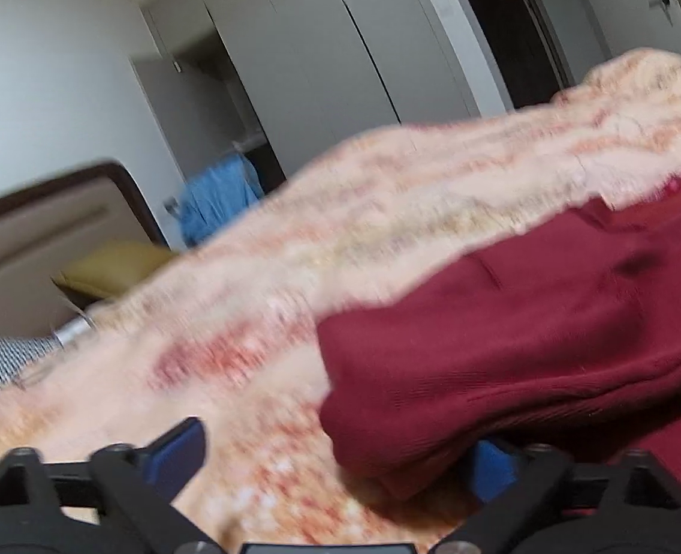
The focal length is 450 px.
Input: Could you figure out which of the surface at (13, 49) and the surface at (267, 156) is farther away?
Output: The farther one is the surface at (267, 156).
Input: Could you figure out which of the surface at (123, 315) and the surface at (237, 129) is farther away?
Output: The farther one is the surface at (237, 129).
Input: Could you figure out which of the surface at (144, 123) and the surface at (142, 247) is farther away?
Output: The farther one is the surface at (144, 123).
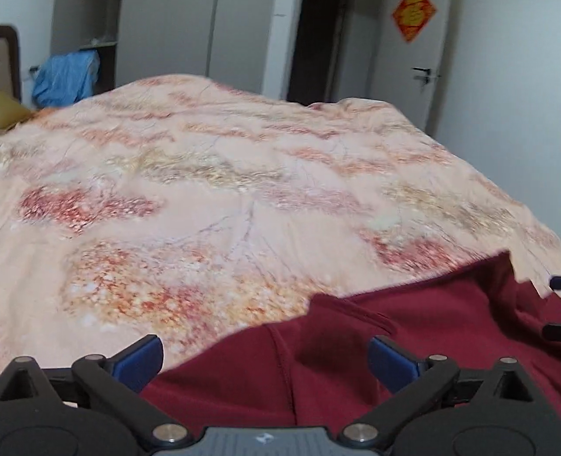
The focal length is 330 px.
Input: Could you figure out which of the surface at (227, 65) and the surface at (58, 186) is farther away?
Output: The farther one is the surface at (227, 65).
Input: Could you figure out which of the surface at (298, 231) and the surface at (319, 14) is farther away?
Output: The farther one is the surface at (319, 14).
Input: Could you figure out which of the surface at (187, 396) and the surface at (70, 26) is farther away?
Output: The farther one is the surface at (70, 26).
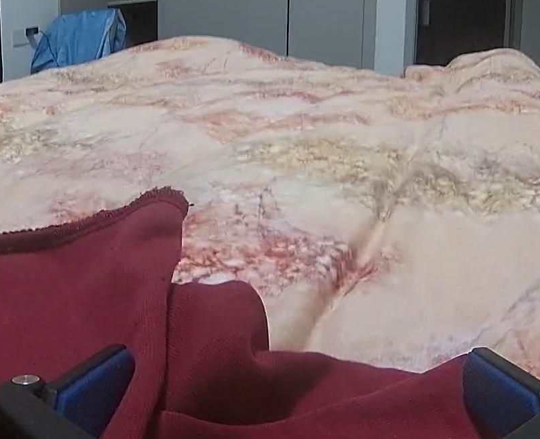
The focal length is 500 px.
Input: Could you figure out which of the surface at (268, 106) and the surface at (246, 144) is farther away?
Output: The farther one is the surface at (268, 106).
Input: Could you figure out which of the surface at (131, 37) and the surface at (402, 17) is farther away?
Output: The farther one is the surface at (131, 37).
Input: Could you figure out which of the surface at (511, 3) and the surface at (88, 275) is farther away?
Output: The farther one is the surface at (511, 3).
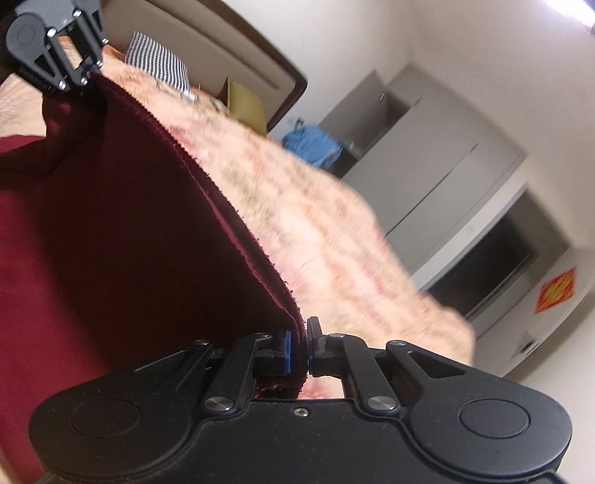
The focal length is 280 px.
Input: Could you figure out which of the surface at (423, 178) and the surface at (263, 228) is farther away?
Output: The farther one is the surface at (423, 178).
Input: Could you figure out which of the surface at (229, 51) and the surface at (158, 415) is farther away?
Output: The farther one is the surface at (229, 51).
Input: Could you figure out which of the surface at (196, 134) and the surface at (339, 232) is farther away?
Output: The farther one is the surface at (339, 232).
